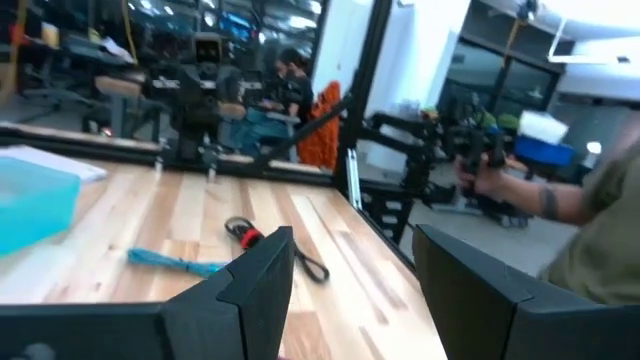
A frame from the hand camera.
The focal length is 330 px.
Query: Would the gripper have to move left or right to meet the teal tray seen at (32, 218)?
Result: Left, that's it.
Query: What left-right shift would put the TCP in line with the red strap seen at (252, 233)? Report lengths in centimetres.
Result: It's 11.1 cm left.
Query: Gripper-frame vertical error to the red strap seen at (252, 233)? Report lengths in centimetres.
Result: It's 16.6 cm down.
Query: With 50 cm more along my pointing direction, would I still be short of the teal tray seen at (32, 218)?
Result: no
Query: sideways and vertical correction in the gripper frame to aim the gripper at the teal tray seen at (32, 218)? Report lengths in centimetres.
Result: Go 33.3 cm left and 10.2 cm down.
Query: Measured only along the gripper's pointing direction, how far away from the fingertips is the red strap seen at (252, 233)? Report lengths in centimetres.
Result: 30.7 cm.
